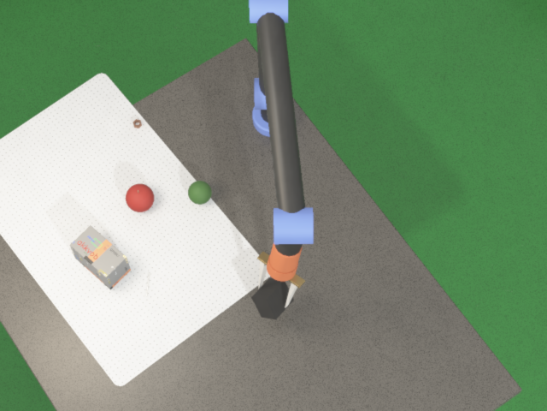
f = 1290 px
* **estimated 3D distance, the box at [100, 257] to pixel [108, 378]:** 0.3 m.
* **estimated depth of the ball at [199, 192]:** 3.0 m.
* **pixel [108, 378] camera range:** 2.9 m.
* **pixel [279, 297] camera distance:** 2.9 m.
